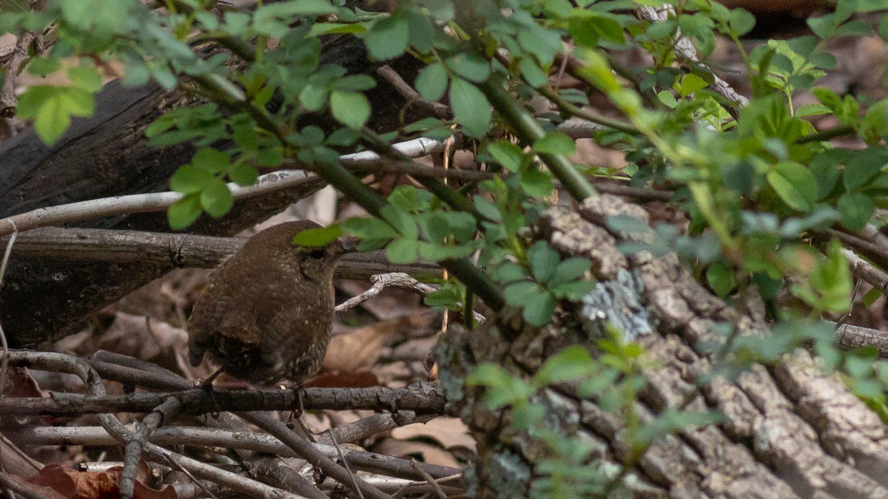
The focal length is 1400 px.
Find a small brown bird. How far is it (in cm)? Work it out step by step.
Pixel: (268, 308)
Opposite edges: (223, 370), (316, 225)
Size in pixels = sqrt((316 - 223)^2 + (370 - 225)^2) = 172 px
True size: about 8.2 cm
Distance = focal length * true size / size in pixels = 1400 * 8.2 / 172 = 66.7 cm
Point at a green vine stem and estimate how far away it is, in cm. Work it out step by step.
Pixel: (534, 134)
Opposite edges: (485, 82), (587, 197)
Size in pixels = sqrt((587 - 485)^2 + (197 - 82)^2) = 154 px
True size: about 5.3 cm
Distance = focal length * true size / size in pixels = 1400 * 5.3 / 154 = 48.2 cm
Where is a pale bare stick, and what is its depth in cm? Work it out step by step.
Pixel: (392, 282)
Opposite edges: (339, 304), (483, 316)
Size in pixels = sqrt((483 - 339)^2 + (316 - 304)^2) = 144 px
True size: about 7.4 cm
Distance = focal length * true size / size in pixels = 1400 * 7.4 / 144 = 71.9 cm
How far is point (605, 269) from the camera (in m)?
0.462
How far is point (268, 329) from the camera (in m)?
0.651
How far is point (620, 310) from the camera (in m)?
0.463
